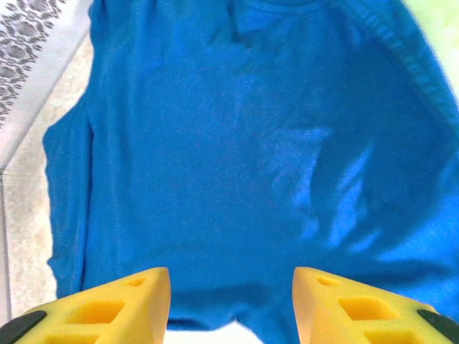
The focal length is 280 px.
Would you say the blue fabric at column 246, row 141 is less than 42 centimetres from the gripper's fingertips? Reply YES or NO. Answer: YES
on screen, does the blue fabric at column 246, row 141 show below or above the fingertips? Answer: above
